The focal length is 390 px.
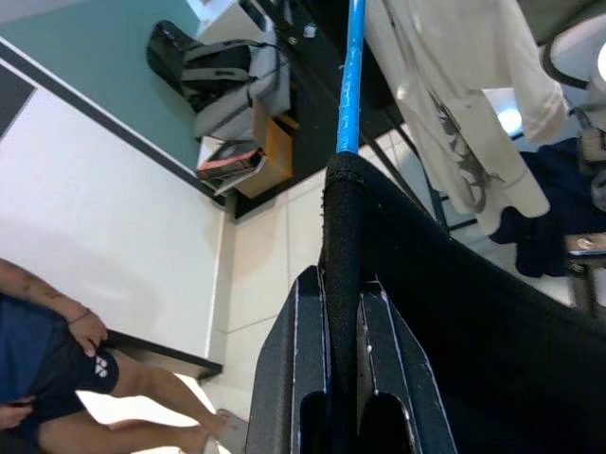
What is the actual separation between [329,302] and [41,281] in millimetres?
1111

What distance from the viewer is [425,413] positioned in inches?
2.48

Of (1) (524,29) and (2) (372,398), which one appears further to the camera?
(1) (524,29)

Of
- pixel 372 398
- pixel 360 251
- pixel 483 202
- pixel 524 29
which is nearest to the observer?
pixel 372 398

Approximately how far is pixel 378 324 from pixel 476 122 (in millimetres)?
654

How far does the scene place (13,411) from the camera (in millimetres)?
875

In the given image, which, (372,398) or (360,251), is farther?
(360,251)

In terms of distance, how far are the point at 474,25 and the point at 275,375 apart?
64.5cm

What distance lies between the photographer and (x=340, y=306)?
0.272ft

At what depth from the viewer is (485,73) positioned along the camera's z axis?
1.969 ft

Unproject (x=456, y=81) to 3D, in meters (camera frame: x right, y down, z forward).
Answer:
(0.244, -0.234, 0.613)

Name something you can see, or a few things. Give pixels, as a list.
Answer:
- bare blue bar (351, 77)

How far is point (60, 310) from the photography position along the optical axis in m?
0.947

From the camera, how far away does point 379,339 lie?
0.075 m

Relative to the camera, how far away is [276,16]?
2.055ft

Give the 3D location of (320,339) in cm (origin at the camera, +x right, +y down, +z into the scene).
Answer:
(0.3, 2.2, 7.5)

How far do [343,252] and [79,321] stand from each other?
3.502 ft

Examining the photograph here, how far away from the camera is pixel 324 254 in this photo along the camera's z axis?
93 millimetres
